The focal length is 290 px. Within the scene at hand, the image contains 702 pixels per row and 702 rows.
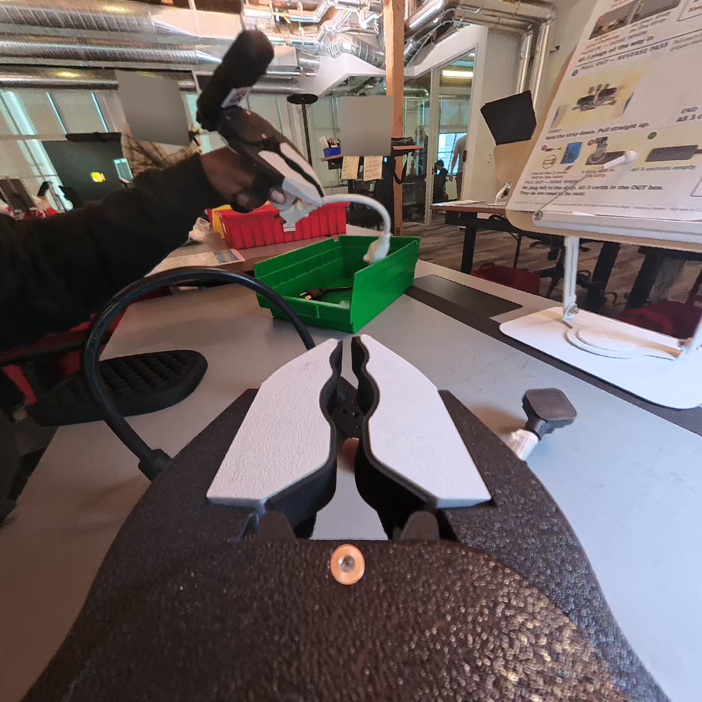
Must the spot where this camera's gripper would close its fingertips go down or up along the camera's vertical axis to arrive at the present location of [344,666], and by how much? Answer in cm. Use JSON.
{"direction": "down", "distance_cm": 5.0}

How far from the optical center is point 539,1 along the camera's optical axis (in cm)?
349.2

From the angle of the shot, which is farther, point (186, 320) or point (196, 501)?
point (186, 320)

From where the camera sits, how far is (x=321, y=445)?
0.243ft

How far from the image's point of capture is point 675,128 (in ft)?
0.93

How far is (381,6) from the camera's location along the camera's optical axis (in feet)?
11.85

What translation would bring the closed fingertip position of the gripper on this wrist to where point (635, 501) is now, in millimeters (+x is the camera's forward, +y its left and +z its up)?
(74, -211, -120)

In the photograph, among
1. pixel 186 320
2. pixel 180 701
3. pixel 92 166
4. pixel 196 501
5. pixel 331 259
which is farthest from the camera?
pixel 92 166

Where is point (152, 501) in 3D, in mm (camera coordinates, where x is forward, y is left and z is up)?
(62, 42, -32)

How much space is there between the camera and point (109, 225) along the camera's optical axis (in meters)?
0.37

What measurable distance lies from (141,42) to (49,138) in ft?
7.48

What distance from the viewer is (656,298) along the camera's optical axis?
5.732 ft

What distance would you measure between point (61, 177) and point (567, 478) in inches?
281.26

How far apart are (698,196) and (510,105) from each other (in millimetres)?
1862

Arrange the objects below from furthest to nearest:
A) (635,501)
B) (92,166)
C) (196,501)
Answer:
1. (92,166)
2. (635,501)
3. (196,501)

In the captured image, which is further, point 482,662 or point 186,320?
point 186,320

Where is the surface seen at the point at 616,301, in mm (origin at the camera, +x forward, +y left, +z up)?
(2207, -1993, 369)

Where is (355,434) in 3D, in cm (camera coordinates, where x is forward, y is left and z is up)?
(28.9, -0.5, -8.2)

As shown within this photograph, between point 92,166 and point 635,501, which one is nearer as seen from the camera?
point 635,501

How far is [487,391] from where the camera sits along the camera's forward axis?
336 mm

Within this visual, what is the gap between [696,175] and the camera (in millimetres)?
269

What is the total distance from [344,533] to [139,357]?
39.1 cm

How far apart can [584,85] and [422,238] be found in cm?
479.5

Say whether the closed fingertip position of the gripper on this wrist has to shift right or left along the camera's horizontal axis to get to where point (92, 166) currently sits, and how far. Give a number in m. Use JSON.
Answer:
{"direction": "left", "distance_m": 4.160}

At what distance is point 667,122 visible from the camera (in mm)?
289

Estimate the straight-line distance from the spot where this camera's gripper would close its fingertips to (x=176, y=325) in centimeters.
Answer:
54.7

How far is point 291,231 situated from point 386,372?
3.183 ft
